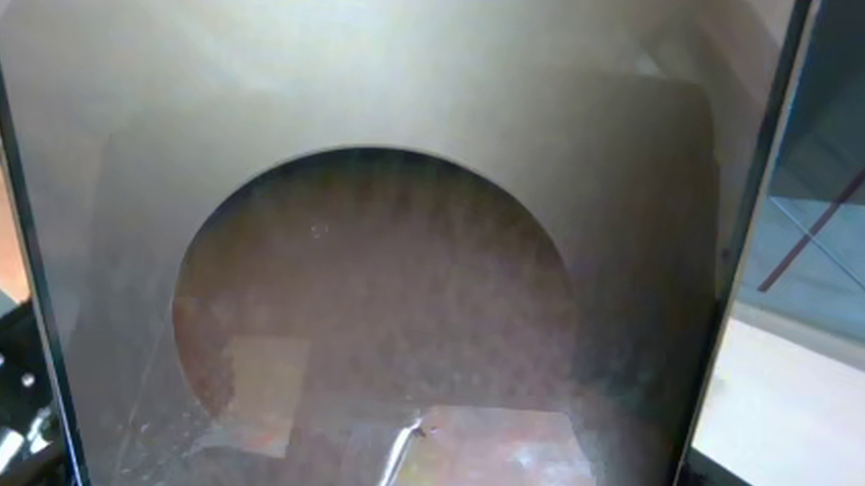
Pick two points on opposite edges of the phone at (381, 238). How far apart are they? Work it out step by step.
Real span ≈ 7.9 cm
Opposite edges: (23, 238), (743, 238)
Span in the image = 743 − 23 = 720 px
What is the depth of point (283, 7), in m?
0.063
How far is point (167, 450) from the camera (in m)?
0.085
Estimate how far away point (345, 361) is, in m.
0.079
